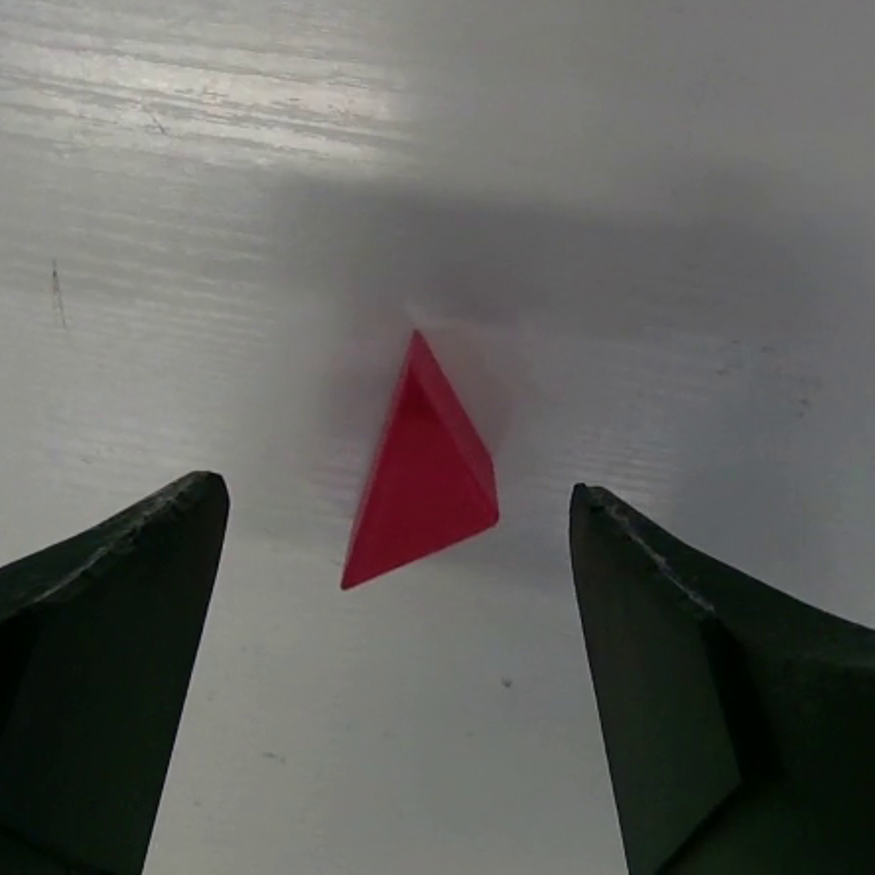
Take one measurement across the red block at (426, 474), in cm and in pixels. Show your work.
Physical span: about 3.0 cm
Opposite edges: (374, 458), (495, 495)
Apparent span = sqrt((495 - 374)^2 + (495 - 458)^2) = 127 px
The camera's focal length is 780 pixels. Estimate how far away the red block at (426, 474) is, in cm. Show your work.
Depth = focal length * physical span / apparent span = 780 * 3.0 / 127 = 18.4 cm
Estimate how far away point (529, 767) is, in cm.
24.3
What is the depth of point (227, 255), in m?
0.182
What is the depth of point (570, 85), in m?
0.167
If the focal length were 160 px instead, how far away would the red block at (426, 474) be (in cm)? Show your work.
Depth = focal length * physical span / apparent span = 160 * 3.0 / 127 = 3.8 cm
